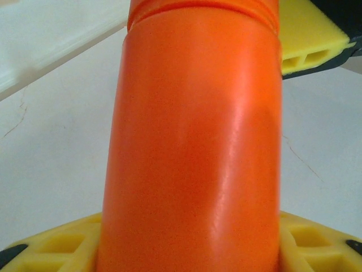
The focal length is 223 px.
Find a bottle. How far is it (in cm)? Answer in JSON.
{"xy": [192, 141], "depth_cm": 5.5}
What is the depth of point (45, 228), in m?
0.25
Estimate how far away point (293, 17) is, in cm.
10.0
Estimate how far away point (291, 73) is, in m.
0.11
